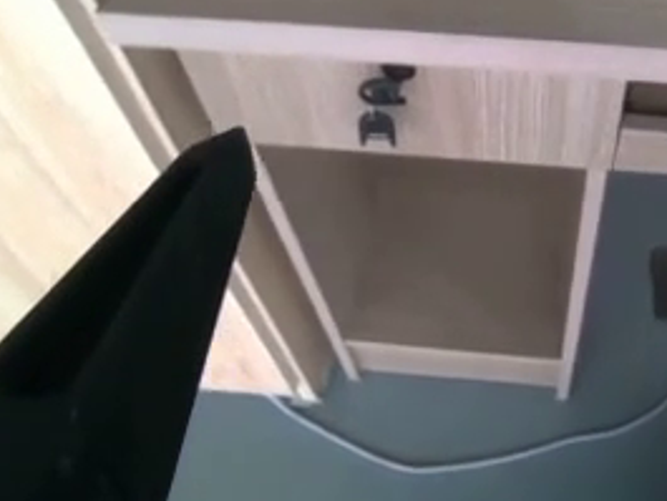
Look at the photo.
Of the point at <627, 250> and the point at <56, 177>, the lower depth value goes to the point at <56, 177>.
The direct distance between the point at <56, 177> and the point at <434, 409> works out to 57.8 cm.
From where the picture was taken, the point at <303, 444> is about 107.6 cm away.
